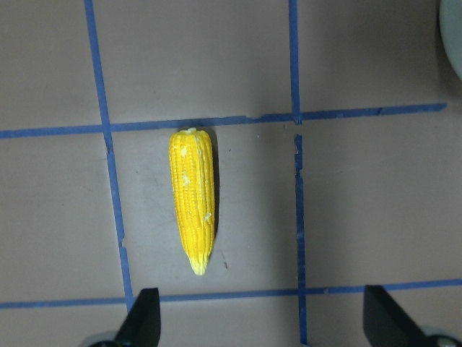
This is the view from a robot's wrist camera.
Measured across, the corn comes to 0.046 m.
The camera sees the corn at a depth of 0.377 m.
